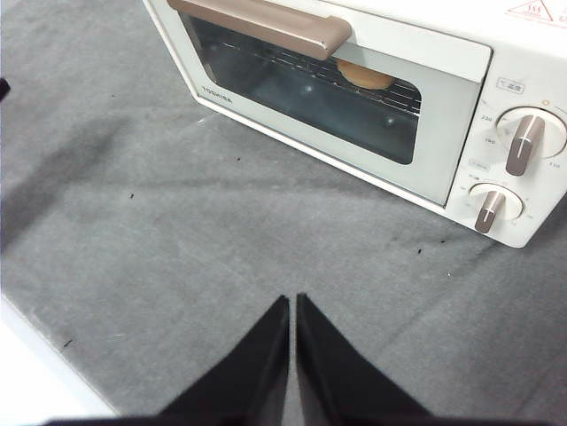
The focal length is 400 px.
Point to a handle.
column 260, row 22
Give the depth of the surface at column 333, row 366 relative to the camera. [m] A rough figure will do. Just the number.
0.08
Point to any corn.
not in the image
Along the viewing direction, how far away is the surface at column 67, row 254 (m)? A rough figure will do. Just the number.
0.42
